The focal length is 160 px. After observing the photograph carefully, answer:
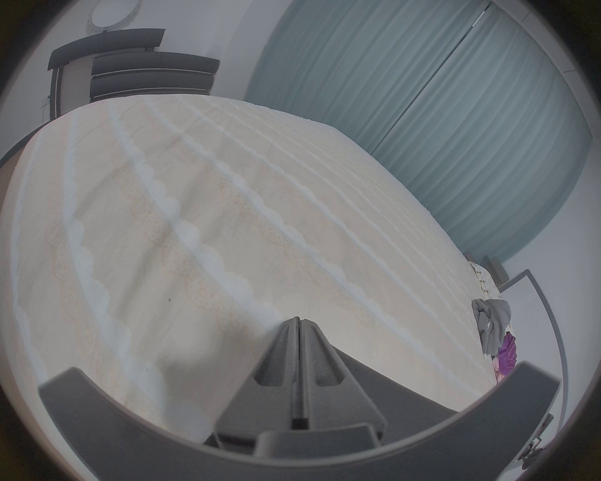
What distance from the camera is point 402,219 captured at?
0.395 m

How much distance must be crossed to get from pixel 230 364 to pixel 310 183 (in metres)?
0.240

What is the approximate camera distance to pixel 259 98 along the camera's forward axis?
1505 mm

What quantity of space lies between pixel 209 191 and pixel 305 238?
0.106 metres

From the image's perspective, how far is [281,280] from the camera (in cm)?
12.5

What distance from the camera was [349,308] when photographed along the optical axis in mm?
139

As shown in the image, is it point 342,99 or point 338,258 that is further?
point 342,99

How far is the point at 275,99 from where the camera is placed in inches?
55.56

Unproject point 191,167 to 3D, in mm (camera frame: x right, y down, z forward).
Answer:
(-117, -79, 145)

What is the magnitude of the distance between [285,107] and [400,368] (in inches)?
79.16

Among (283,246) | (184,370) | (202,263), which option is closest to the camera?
(184,370)

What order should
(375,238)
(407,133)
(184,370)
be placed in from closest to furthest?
(184,370), (375,238), (407,133)

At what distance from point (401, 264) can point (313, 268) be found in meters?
0.179

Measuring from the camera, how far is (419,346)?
15.0 centimetres

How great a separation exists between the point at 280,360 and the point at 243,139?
298mm

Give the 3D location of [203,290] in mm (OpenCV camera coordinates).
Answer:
(-61, 32, 93)

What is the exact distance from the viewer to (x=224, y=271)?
0.350 ft

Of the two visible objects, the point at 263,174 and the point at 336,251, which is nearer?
the point at 336,251

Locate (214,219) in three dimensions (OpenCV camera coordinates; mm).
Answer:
(-72, -18, 127)

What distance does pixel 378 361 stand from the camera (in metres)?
0.117

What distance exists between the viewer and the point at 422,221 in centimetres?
55.3

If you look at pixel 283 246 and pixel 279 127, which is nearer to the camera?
pixel 283 246

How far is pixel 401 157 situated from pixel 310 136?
43.17 inches
